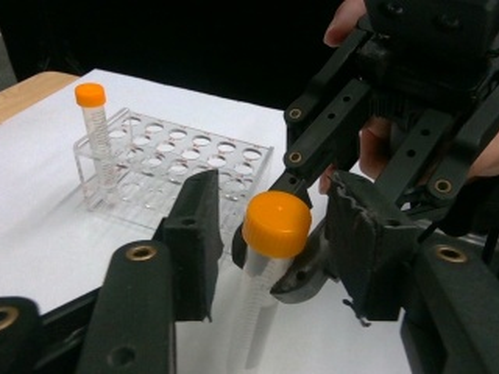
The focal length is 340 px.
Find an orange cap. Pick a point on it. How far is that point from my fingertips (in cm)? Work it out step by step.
Where the fingertips would meet: at (272, 210), depth ≈ 11.4 cm
Orange cap: at (278, 218), depth ≈ 10.6 cm
Ahead = object depth − fingertip depth = 10.6 − 11.4 = -0.8 cm
Right of the fingertips ≈ 0.1 cm
Down from the fingertips ≈ 0.2 cm
Total distance = √(ahead² + right² + down²) = √((-0.8)² + 0.1² + 0.2²) = 0.8 cm
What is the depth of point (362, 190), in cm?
8.9
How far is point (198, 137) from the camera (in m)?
0.32
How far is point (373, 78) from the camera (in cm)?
14.8
